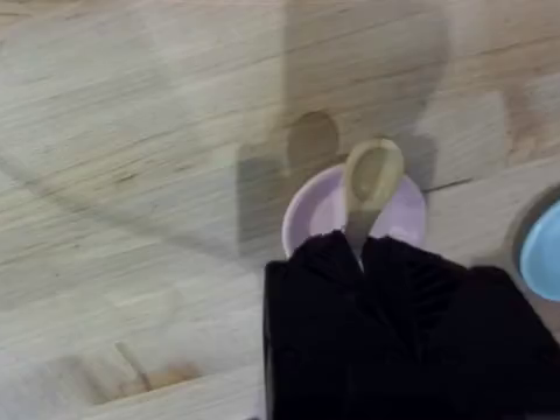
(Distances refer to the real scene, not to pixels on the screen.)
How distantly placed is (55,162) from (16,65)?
4.7 cm

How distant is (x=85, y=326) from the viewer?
252mm

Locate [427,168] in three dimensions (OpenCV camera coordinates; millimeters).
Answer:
(80, -23, 237)

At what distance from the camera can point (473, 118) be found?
228mm

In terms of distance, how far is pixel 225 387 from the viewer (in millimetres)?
287

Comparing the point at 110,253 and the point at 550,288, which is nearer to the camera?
the point at 110,253

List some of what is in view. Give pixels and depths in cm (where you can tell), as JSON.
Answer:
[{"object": "spoon", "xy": [371, 175]}, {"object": "pink plate", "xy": [320, 210], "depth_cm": 23.5}]

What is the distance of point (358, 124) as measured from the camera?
0.221 m

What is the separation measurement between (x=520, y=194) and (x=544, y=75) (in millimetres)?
66

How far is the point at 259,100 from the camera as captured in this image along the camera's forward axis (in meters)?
0.209

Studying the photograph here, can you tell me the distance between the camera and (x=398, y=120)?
22.3 cm

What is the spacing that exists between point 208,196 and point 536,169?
0.183 metres

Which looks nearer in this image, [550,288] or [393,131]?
[393,131]

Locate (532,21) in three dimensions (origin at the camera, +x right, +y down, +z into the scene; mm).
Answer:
(121, -90, 211)

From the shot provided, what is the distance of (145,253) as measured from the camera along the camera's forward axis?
237 mm

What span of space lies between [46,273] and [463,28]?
253 millimetres

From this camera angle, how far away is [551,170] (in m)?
0.247

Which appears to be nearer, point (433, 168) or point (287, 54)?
point (287, 54)
